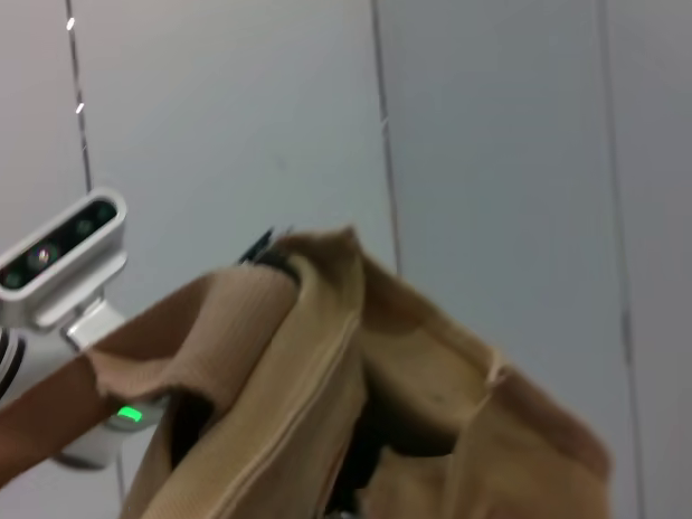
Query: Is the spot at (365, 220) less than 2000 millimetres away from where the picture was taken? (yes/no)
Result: Yes.
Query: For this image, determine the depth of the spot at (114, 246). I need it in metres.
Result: Looks like 0.40 metres.
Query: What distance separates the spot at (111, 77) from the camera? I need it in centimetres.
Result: Approximately 83 centimetres.
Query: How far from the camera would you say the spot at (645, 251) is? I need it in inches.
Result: About 23 inches.
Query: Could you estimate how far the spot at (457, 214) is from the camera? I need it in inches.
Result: I'd say 33 inches.
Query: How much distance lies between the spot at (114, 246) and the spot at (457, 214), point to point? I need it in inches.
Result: About 21 inches apart.
